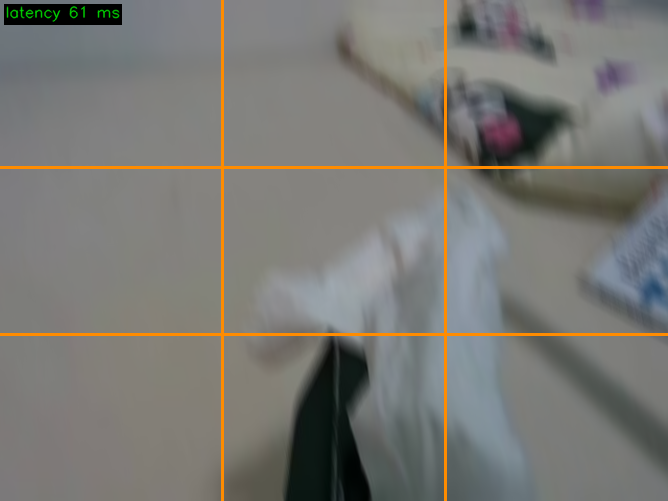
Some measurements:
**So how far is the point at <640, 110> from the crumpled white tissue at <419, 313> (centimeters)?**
roughly 42.2cm

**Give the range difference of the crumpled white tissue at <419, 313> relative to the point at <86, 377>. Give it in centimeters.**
roughly -18.9cm

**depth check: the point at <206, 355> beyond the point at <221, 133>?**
no

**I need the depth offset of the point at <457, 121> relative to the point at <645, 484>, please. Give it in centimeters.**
roughly 28.9cm

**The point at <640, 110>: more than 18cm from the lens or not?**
yes

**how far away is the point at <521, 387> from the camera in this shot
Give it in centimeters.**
roughly 26.8cm

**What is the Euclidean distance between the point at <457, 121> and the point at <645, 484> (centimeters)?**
roughly 40.2cm

